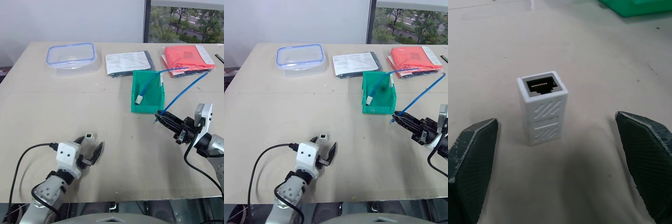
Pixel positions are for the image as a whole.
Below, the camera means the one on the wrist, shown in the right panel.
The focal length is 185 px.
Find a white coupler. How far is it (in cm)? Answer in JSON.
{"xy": [542, 107], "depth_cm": 8.7}
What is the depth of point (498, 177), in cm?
8.9
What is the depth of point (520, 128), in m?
0.109
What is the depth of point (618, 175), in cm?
9.0
